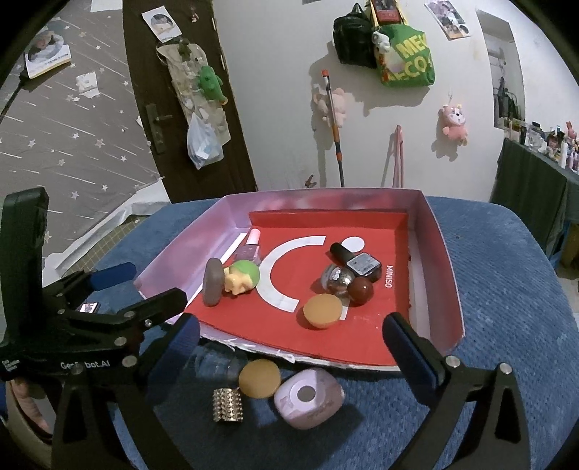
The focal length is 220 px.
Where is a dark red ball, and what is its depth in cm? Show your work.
Pixel: (360, 291)
Opposite edges: (349, 296), (372, 284)
Apparent size = sqrt((372 - 349)^2 + (296 - 284)^2) = 26 px
Physical size: about 2.6 cm
Distance = focal length * physical size / apparent size = 220 * 2.6 / 26 = 22.0 cm
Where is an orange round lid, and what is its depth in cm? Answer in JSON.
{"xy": [260, 378], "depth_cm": 16.2}
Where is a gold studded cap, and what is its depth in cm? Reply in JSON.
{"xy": [227, 404], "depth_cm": 14.1}
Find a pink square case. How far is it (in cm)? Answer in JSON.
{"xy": [308, 397], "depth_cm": 13.7}
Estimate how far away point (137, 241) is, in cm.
47.9
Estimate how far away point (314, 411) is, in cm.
12.7
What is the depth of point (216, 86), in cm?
95.1
